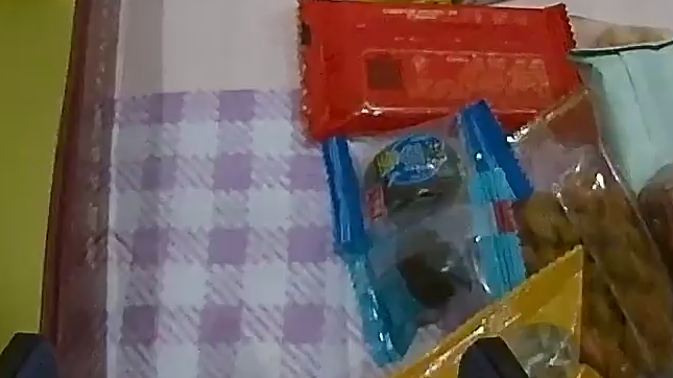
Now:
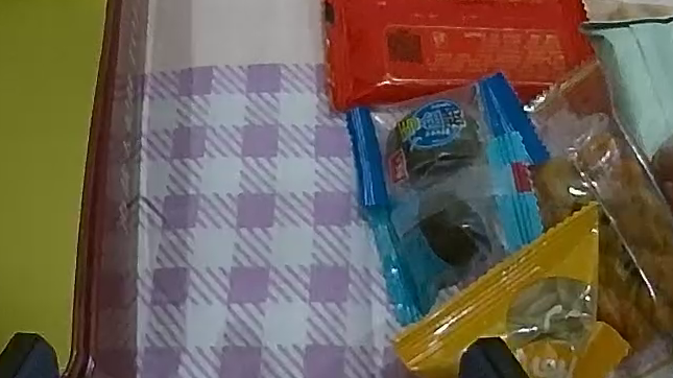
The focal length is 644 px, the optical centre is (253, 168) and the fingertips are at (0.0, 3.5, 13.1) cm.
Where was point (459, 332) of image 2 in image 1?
out of view
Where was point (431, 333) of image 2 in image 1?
out of view
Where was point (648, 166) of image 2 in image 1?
[635, 202]
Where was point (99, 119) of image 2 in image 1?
[66, 141]
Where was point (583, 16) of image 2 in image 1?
[571, 40]
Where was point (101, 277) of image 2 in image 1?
[68, 313]
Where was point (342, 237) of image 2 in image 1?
[318, 274]
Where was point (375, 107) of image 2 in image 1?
[352, 137]
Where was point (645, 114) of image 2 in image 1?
[633, 147]
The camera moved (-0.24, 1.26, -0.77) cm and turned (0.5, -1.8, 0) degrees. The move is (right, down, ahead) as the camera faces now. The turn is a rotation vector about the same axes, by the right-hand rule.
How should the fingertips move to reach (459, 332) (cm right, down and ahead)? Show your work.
Same point in image 1: out of view, so can't triangulate
Depth by eye ≈ 15.5 cm
Right of the camera ≈ 5.3 cm
Down from the camera ≈ 4.2 cm
Offset = (right, down, depth) - fingertips = (5.3, 4.2, 15.5) - (0.0, 3.5, 13.1) = (5.3, 0.7, 2.4) cm
Between the fingers? no
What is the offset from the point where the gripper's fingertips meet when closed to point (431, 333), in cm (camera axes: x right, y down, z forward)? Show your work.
Same point in image 1: out of view, so can't triangulate
Depth by eye ≈ 15.4 cm
Right of the camera ≈ 4.5 cm
Down from the camera ≈ 4.1 cm
Offset = (right, down, depth) - fingertips = (4.5, 4.1, 15.4) - (0.0, 3.5, 13.1) = (4.5, 0.6, 2.3) cm
Between the fingers? no
